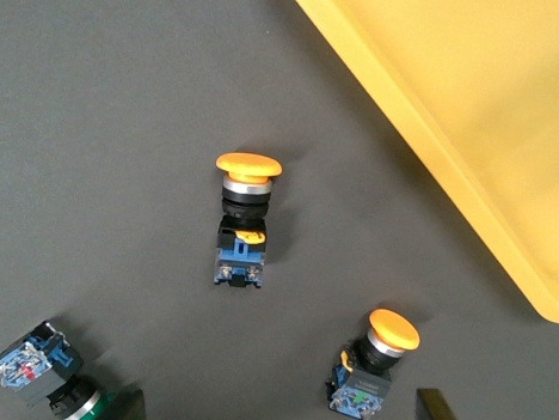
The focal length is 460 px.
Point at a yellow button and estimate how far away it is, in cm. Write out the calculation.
Pixel: (395, 330)
Endpoints: (374, 310), (412, 348)
Apparent size = sqrt((412 - 374)^2 + (348 - 310)^2) = 54 px
True size ≈ 3.6 cm
Depth = focal length * true size / apparent size = 460 * 3.6 / 54 = 30.7 cm
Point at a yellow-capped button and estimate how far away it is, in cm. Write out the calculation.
Pixel: (246, 168)
Endpoints: (216, 165), (281, 171)
Apparent size = sqrt((281 - 216)^2 + (171 - 165)^2) = 65 px
True size ≈ 3.8 cm
Depth = focal length * true size / apparent size = 460 * 3.8 / 65 = 26.9 cm
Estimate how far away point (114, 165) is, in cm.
28.7
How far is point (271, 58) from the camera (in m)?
0.273
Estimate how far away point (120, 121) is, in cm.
27.8
